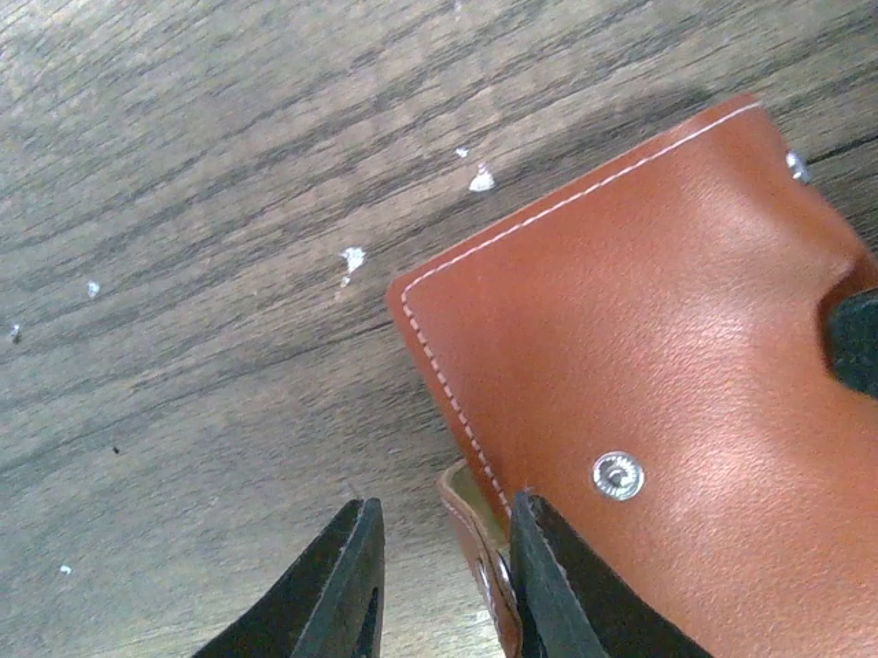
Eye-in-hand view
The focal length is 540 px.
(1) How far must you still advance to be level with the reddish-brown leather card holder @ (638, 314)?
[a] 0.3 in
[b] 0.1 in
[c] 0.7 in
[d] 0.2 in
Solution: [c] 0.7 in
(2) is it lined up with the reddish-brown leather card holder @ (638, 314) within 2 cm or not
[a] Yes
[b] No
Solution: [b] No
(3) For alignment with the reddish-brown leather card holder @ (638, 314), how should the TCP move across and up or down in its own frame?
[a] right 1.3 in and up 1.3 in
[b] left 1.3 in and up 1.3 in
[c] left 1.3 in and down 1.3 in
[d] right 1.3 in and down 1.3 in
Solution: [a] right 1.3 in and up 1.3 in
